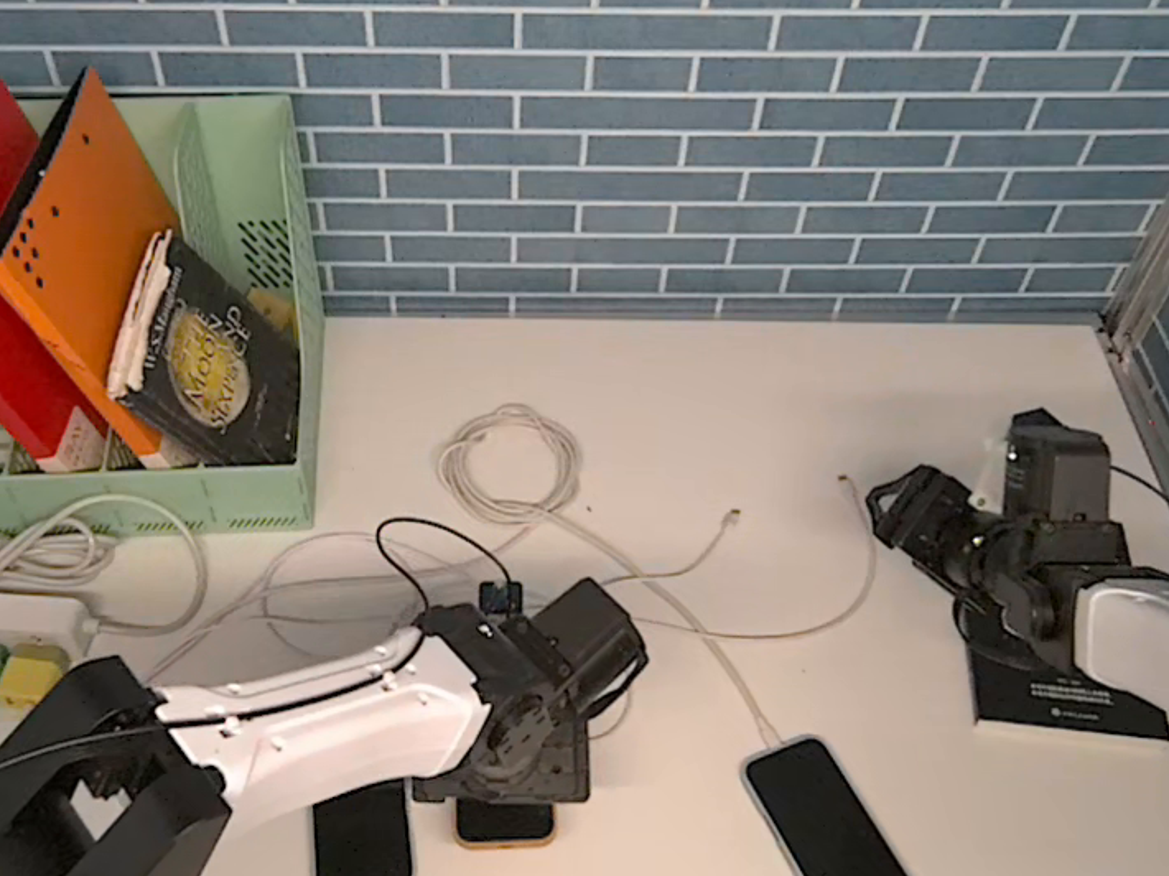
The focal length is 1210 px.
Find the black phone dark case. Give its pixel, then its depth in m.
(809, 804), 0.907 m
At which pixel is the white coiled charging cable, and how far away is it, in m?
(504, 463), 1.118 m
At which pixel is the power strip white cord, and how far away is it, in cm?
(51, 544), 100.4 cm
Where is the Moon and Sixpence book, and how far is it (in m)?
(206, 374), 0.996 m
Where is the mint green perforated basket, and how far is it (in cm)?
(226, 175), 107.4 cm
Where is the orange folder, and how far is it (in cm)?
(78, 241), 94.9 cm
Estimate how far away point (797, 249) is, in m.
1.20
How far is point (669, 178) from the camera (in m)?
1.14
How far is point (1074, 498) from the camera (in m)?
0.76
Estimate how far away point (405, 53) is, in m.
1.04
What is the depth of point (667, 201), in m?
1.16
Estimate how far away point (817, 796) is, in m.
0.91
